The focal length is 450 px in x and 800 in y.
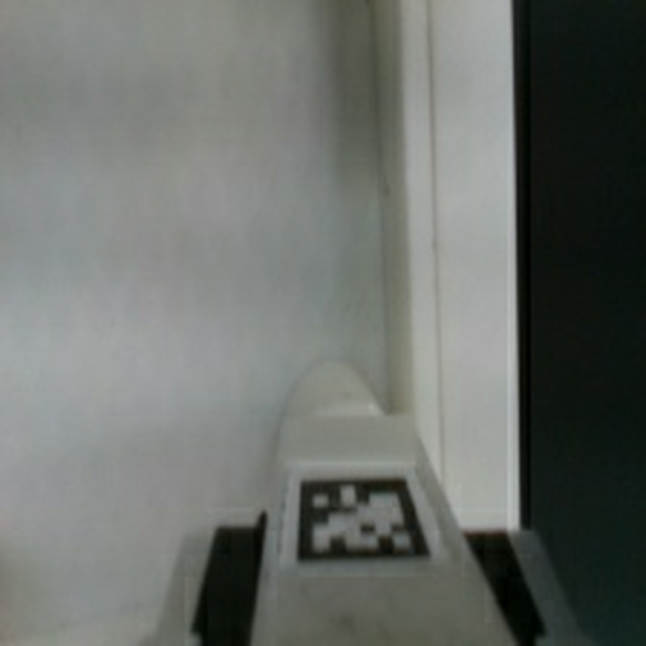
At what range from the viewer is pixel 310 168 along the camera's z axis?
0.444ft

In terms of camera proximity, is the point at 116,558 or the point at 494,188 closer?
the point at 494,188

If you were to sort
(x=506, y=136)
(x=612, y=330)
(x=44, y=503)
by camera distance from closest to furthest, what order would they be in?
1. (x=506, y=136)
2. (x=44, y=503)
3. (x=612, y=330)

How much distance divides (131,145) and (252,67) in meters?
0.036

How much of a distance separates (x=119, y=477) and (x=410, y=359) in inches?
3.47

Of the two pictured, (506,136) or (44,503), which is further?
(44,503)

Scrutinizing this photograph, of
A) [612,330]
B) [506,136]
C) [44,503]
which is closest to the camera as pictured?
[506,136]

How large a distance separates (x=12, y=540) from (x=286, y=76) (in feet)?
0.365

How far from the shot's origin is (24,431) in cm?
13.2

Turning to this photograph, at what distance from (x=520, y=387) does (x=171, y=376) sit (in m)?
0.112

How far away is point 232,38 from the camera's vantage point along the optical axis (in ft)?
0.425

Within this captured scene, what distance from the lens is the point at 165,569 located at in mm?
141

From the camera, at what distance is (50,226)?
0.128m

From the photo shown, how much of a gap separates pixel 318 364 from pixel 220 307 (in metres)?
0.031

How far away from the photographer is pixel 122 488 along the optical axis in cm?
13.7

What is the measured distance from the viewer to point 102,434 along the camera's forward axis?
135 mm

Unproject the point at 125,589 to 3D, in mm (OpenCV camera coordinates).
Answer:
(-62, 47, 139)

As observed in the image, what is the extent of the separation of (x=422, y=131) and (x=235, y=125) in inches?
2.13

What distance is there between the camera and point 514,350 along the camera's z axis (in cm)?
12.0

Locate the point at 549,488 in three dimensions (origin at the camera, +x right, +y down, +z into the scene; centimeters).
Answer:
(7.6, 3.3, 15.6)

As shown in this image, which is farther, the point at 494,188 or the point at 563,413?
the point at 563,413

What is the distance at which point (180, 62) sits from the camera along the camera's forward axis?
0.128 m

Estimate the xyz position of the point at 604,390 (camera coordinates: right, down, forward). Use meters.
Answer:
(0.094, 0.014, 0.156)
